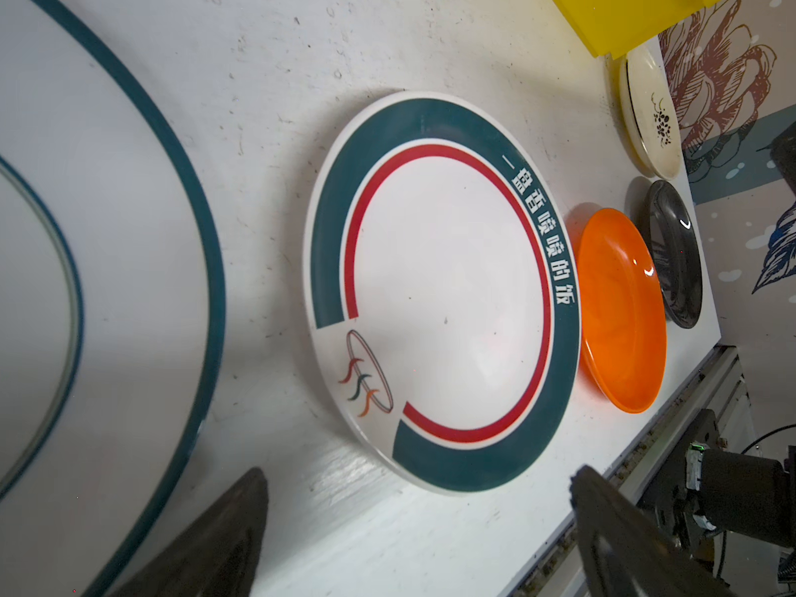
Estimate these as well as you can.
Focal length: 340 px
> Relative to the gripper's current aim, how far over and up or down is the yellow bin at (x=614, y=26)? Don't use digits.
eighteen centimetres right; fifteen centimetres up
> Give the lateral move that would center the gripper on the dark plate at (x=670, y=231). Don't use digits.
twenty-nine centimetres right
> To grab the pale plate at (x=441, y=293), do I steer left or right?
right
